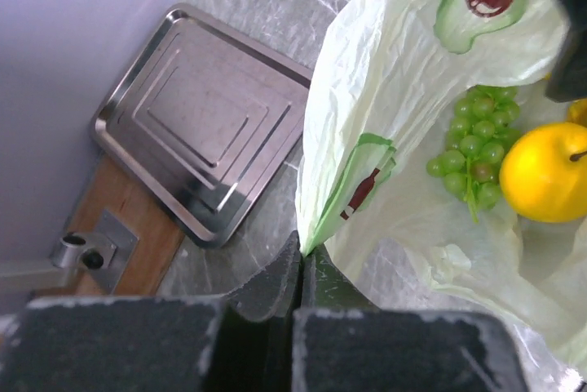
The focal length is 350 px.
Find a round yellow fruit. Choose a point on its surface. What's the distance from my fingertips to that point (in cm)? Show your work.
Where the fingertips would meet: pixel (308, 239), depth ~ 14.9 cm
Round yellow fruit: pixel (549, 171), depth ~ 25.7 cm
Ahead = object depth - fingertip depth = 25.7 - 14.9 = 10.8 cm
Right of the fingertips ~ 17.3 cm
Down from the fingertips ~ -3.7 cm
Total distance = sqrt(ahead**2 + right**2 + down**2) = sqrt(10.8**2 + 17.3**2 + (-3.7)**2) = 20.7 cm
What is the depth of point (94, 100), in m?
0.562
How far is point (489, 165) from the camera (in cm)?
30.3
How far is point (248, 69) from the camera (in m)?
0.483
